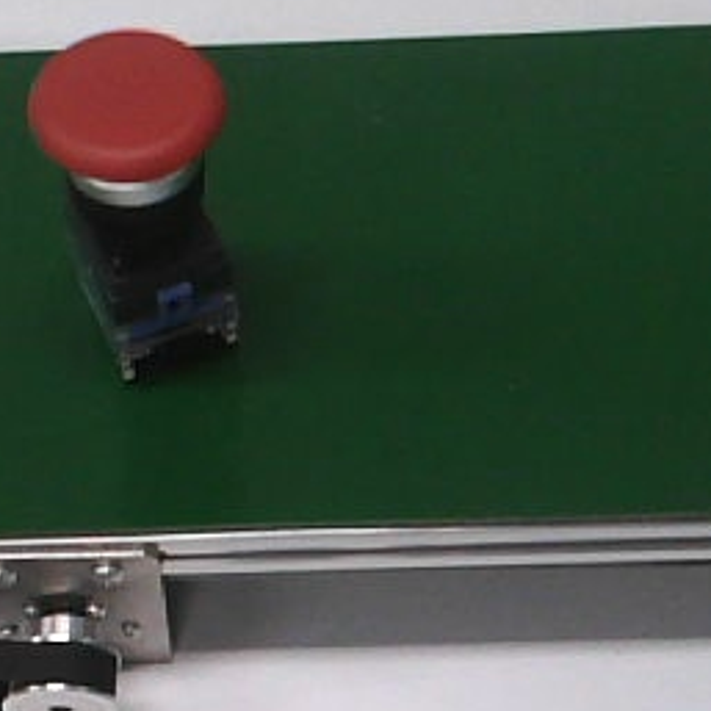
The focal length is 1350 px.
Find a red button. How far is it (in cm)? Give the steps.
Location: (128, 106)
Opposite edges: (29, 106), (225, 106)
Apparent span = 225 - 29 = 196 px
Real span: about 3.8 cm
Depth = focal length * real span / apparent span = 1350 * 3.8 / 196 = 26.2 cm
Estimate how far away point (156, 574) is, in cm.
31.6
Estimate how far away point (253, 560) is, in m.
0.317
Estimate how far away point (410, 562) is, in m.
0.319
